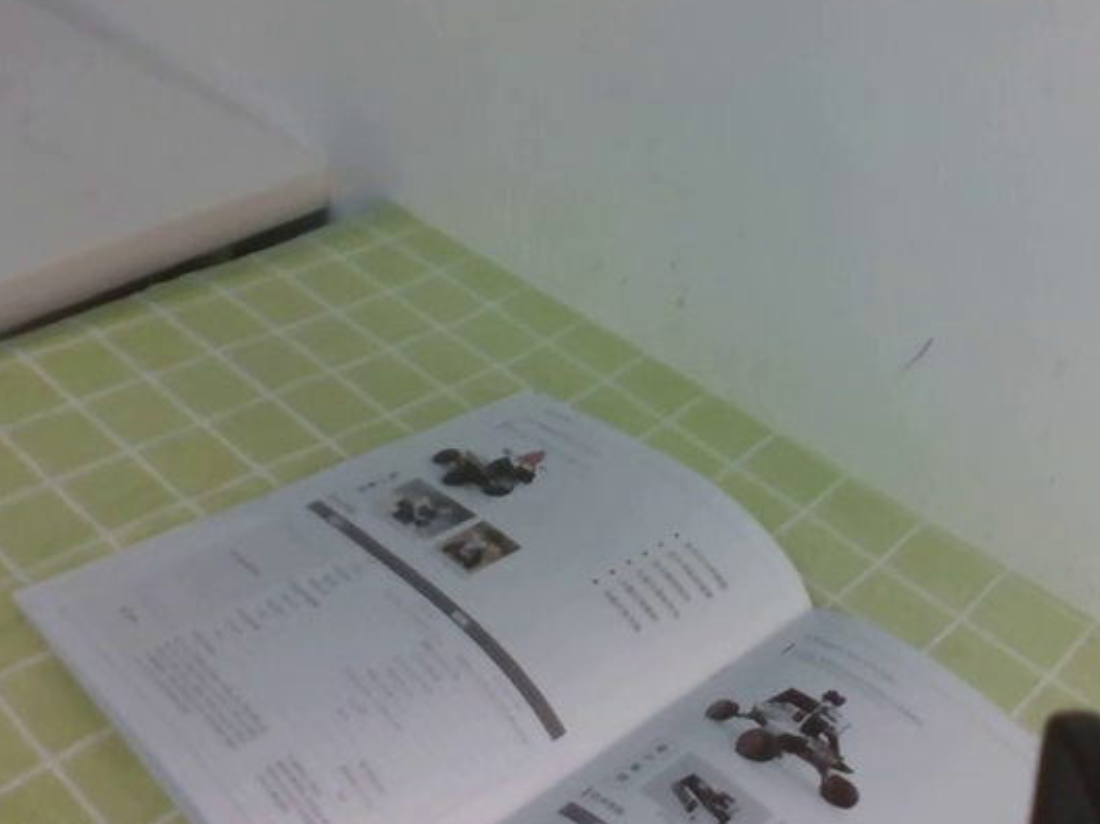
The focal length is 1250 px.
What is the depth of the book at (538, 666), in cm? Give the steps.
Physical span ≈ 35.4 cm
Opposite edges: (69, 666), (940, 666)
Span in pixels = 940 - 69 = 871 px
Distance = focal length * physical span / span in pixels = 1250 * 35.4 / 871 = 50.8 cm
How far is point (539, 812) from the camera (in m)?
0.462
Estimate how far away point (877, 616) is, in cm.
58.5
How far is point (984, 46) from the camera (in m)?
0.502
